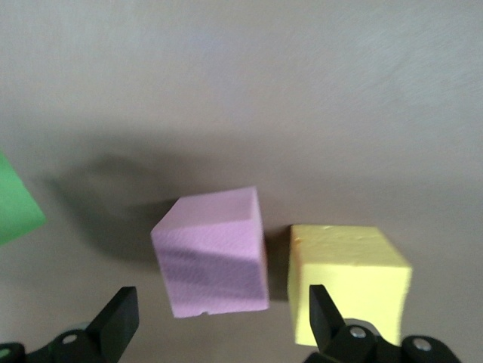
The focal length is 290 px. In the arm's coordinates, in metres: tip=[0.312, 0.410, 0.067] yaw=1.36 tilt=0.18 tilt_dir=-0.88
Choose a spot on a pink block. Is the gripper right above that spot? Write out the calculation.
Pink block: at (213, 253)
Going straight down, the gripper lands at: (224, 289)
Gap right in the image ≈ -0.006 m
Gap up in the image ≈ 0.022 m
Image right, in the arm's axes = (cos(yaw), sin(yaw)) = (cos(1.36), sin(1.36)) = (0.209, 0.978)
Image up, in the arm's axes = (-sin(yaw), cos(yaw)) = (-0.978, 0.209)
Move = gap right × image right + gap up × image up = -0.006 × (0.209, 0.978) + 0.022 × (-0.978, 0.209) = (-0.023, -0.001) m
Goal = tip + move = (0.312, 0.410) + (-0.023, -0.001) = (0.289, 0.409) m
Length of the move = √((-0.023)² + (-0.001)²) = 0.023 m
Lined up (within 0.02 m)? 0.023 ≥ 0.02, so no
